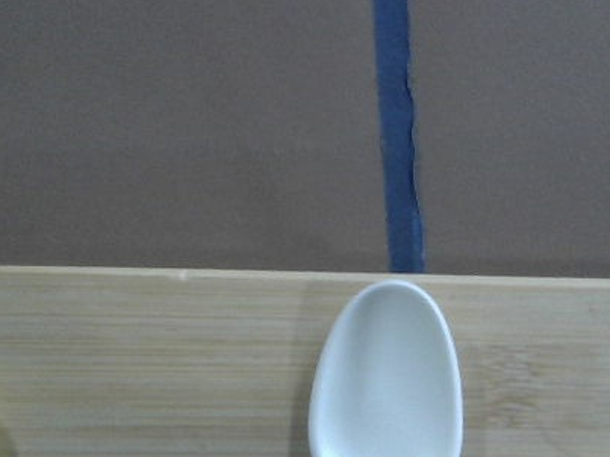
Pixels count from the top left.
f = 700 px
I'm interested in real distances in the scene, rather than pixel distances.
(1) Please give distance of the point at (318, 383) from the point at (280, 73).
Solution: My estimate is 81 mm.
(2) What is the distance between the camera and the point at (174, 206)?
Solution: The point at (174, 206) sits about 181 mm away.
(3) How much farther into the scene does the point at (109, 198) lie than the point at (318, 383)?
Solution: Just about 25 mm.
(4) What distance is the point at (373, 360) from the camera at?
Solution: 156 mm or so.
